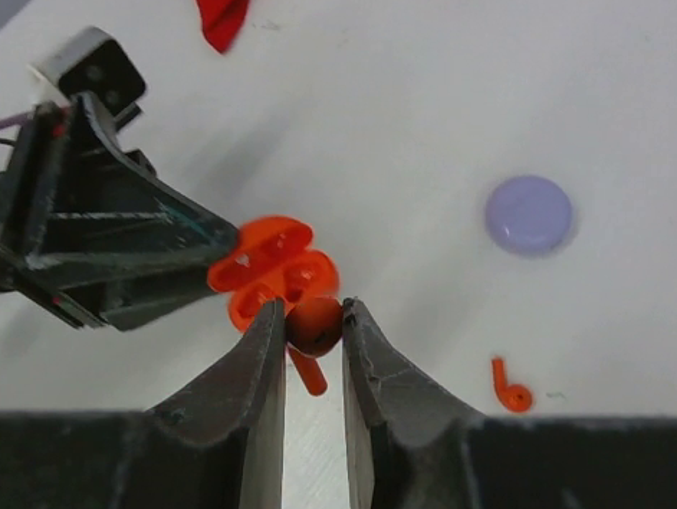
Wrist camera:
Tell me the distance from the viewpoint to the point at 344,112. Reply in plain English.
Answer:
Along the camera's viewing axis, the point at 344,112 is 409 millimeters out.
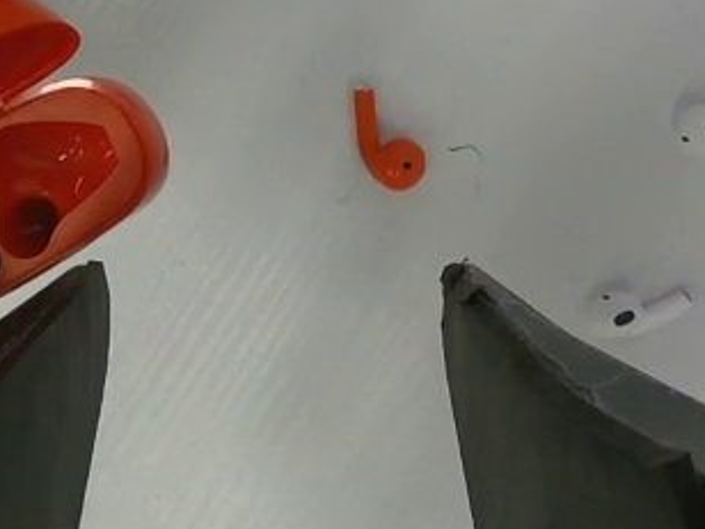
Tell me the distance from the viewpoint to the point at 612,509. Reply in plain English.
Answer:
Along the camera's viewing axis, the point at 612,509 is 79 millimeters out.
